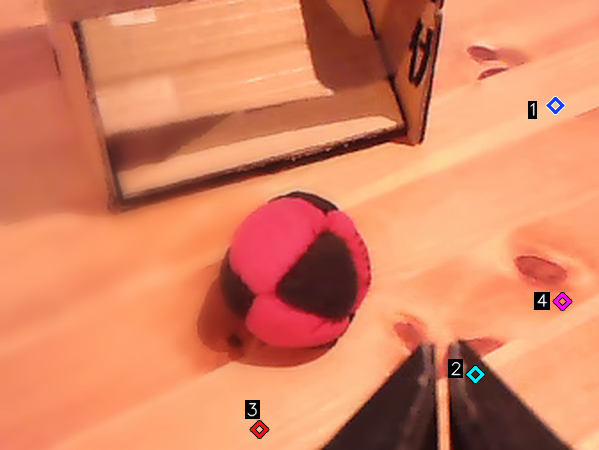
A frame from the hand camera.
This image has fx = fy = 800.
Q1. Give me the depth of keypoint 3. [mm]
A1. 300

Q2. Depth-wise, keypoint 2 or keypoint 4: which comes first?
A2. keypoint 2

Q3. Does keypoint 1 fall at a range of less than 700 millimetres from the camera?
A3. Yes.

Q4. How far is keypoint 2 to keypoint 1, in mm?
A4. 331

